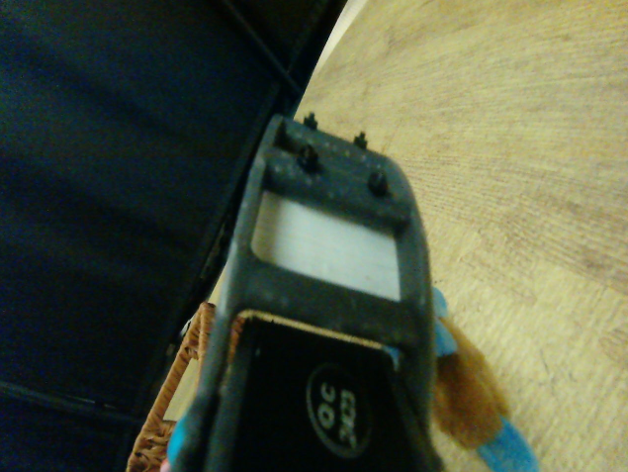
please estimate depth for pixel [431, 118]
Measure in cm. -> Pixel [431, 118] sits 21.8cm from the camera.
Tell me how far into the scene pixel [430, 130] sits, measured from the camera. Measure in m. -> Along the camera's viewing axis, pixel [430, 130] is 0.214m out.
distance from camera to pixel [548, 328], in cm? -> The distance from the camera to pixel [548, 328] is 11.7cm.
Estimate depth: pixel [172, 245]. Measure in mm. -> Pixel [172, 245] sits 531mm from the camera.
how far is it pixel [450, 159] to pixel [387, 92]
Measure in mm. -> The vector from pixel [450, 159] to pixel [387, 92] has a length of 144mm.
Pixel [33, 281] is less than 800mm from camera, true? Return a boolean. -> true
